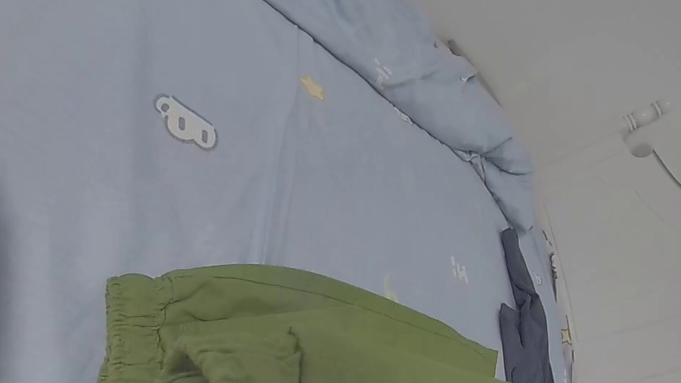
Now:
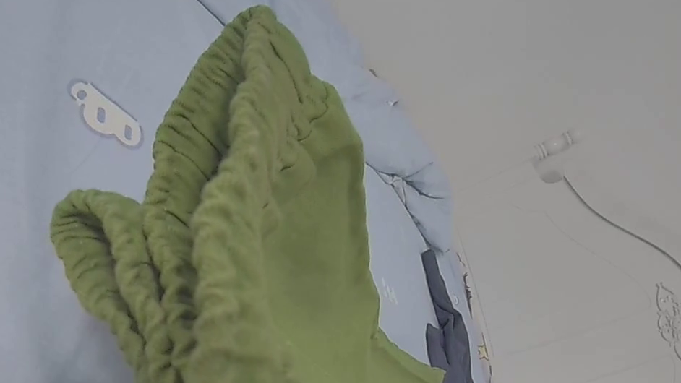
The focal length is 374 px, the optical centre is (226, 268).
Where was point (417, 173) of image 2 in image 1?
[495, 148]
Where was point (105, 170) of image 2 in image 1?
[186, 170]
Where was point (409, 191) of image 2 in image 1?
[488, 168]
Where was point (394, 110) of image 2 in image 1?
[468, 86]
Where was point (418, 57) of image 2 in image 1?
[498, 25]
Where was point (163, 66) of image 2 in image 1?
[234, 72]
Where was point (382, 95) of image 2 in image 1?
[454, 71]
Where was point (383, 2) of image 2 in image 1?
out of view
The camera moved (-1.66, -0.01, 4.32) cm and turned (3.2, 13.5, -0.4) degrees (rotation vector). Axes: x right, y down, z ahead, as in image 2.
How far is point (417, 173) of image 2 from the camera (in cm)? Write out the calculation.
Same point in image 1: (495, 148)
Lens distortion: too large to triangulate
Estimated depth ≈ 74.4 cm
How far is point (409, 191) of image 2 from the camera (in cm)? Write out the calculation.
Same point in image 1: (488, 168)
Lens distortion: too large to triangulate
Estimated depth ≈ 77.7 cm
